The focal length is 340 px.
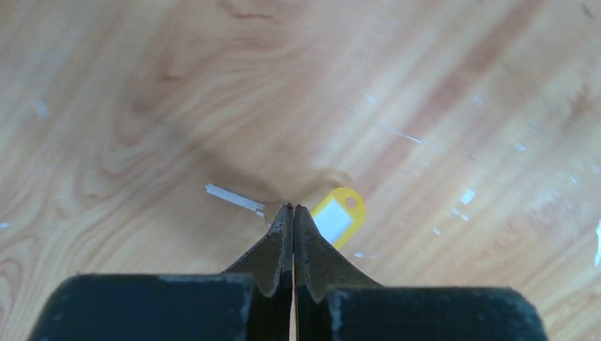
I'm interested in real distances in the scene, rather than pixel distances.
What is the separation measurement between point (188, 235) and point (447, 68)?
156 mm

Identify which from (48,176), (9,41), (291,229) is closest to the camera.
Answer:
(291,229)

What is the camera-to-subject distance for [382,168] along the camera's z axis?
0.18 metres

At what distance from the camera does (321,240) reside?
10.4cm

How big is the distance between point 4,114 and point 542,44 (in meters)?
0.25

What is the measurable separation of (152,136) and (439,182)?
0.15m

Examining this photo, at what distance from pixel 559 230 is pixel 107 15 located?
0.27 metres

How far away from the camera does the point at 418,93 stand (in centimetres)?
16.6

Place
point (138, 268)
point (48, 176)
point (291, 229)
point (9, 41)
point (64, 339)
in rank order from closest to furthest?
point (64, 339) → point (291, 229) → point (9, 41) → point (48, 176) → point (138, 268)

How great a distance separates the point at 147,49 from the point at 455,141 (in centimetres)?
15.6

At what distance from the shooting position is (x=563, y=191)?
0.653ft

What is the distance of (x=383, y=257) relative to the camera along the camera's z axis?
7.84 inches

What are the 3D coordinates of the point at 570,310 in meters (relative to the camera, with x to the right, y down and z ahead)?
(0.191, 0.100, 0.237)

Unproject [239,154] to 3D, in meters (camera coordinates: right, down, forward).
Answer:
(-0.030, -0.008, 0.165)

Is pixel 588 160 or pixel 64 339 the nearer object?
pixel 64 339

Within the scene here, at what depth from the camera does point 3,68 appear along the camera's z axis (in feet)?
0.46

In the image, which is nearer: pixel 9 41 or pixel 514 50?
pixel 9 41

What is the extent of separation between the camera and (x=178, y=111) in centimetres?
15.4

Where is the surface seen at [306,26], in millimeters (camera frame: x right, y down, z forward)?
(3, -63, 149)

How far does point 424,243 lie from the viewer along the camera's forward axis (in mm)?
199

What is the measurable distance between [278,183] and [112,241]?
0.300ft

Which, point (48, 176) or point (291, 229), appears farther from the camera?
point (48, 176)

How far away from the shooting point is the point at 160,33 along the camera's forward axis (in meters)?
0.14
